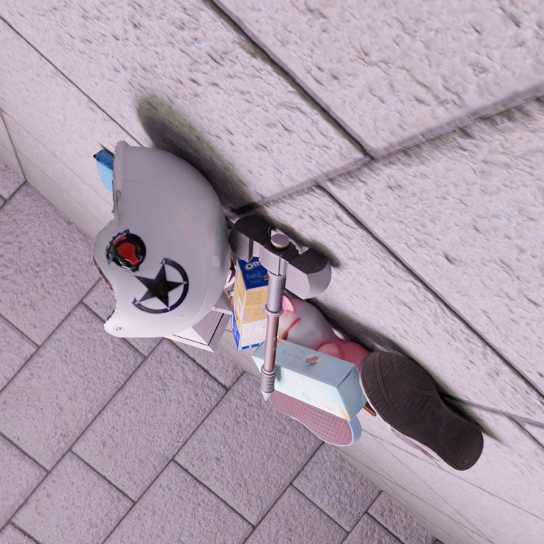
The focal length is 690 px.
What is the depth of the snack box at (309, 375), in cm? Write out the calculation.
Opposite edges: (253, 352), (366, 400)
True span: about 18.5 cm
Apparent span = sqrt((366 - 253)^2 + (400 - 352)^2) = 123 px
Depth = focal length * true span / apparent span = 690 * 18.5 / 123 = 103.8 cm
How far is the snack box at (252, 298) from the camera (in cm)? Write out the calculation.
Opposite edges: (253, 258), (248, 349)
True span: about 14.3 cm
Apparent span = sqrt((253 - 248)^2 + (349 - 258)^2) = 91 px
Depth = focal length * true span / apparent span = 690 * 14.3 / 91 = 108.4 cm
